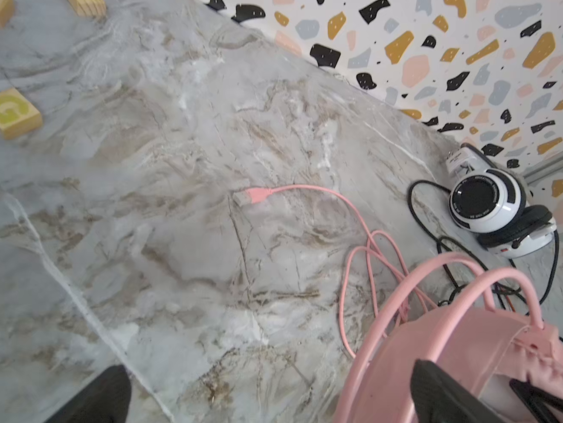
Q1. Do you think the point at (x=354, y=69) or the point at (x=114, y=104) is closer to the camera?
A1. The point at (x=114, y=104).

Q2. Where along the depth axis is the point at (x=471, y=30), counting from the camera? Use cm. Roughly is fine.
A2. 50 cm.

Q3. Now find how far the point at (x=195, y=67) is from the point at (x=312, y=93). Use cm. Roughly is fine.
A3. 19 cm.

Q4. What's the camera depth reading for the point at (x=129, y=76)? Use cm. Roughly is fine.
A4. 31 cm.

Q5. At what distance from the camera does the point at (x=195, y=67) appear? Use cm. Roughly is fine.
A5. 36 cm.

